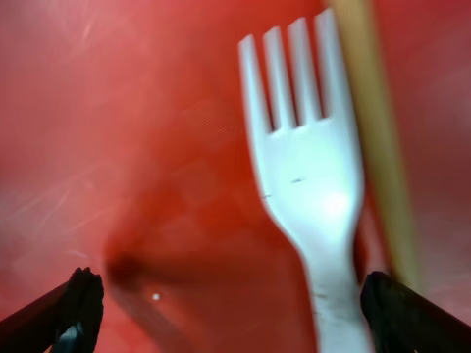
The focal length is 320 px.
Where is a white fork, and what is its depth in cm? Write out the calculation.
Pixel: (313, 186)
Opposite edges: (260, 194), (363, 178)
Apparent span = sqrt((363 - 260)^2 + (194 - 178)^2) = 104 px
Real span: about 2.7 cm
Distance from the camera = focal length * real span / apparent span = 320 * 2.7 / 104 = 8.3 cm
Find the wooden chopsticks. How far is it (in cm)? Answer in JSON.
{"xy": [373, 127], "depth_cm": 8.1}
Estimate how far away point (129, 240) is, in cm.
9.7
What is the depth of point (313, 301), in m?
0.10
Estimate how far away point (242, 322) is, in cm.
10.8
